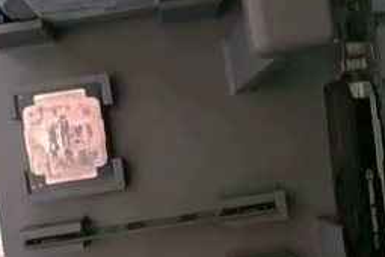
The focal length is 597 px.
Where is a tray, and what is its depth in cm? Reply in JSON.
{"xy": [192, 148], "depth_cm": 33.8}
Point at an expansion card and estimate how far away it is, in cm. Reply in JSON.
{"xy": [358, 133], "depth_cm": 27.0}
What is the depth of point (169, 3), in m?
0.305
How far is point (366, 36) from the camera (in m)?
0.269
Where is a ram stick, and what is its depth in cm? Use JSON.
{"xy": [154, 220], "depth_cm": 33.5}
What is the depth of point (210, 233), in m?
0.337
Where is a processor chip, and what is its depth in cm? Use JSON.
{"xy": [64, 136], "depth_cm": 32.4}
